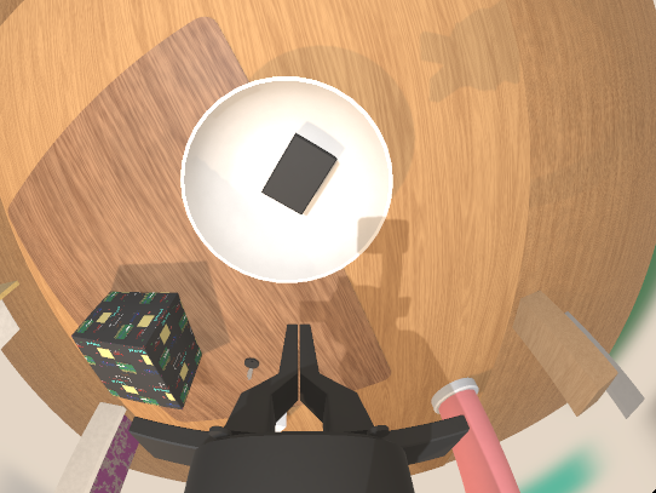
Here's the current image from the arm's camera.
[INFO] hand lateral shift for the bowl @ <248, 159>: left by 44 mm
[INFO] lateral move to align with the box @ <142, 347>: left by 145 mm
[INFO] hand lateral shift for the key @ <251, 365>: left by 62 mm
